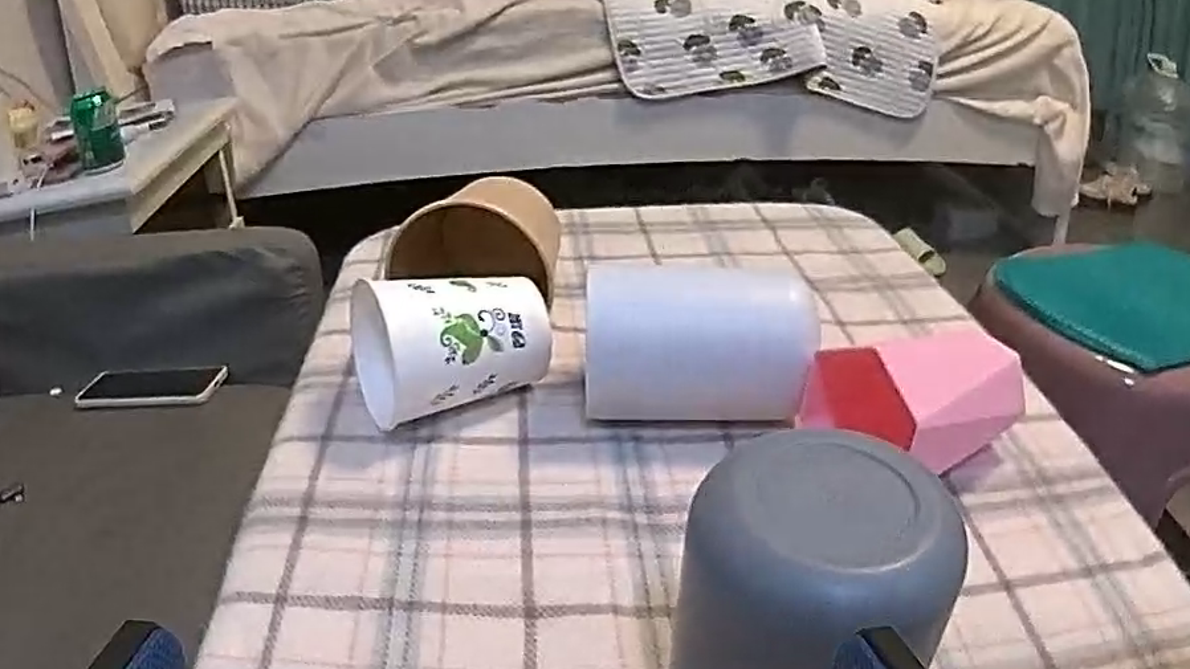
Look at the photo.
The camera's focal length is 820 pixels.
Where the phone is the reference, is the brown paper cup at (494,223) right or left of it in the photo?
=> right
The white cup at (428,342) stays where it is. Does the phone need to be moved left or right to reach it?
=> right
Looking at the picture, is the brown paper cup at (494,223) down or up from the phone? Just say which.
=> up
